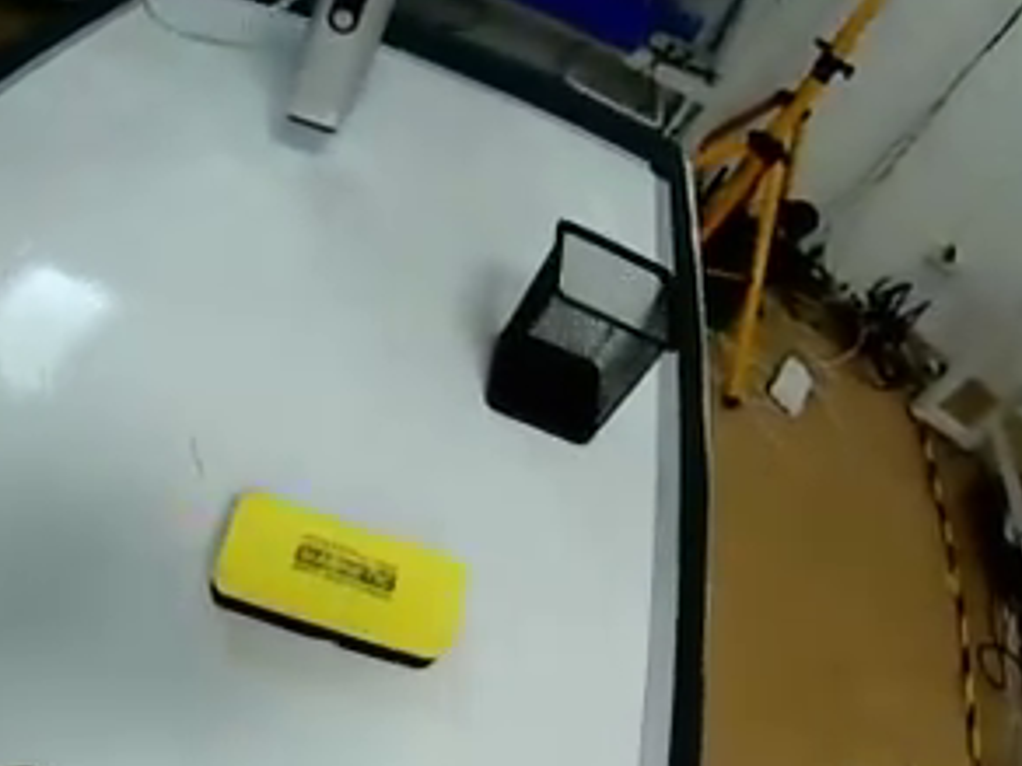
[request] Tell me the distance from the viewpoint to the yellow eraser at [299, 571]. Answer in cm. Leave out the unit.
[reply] 31
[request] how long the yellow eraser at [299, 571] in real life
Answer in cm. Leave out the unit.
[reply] 11
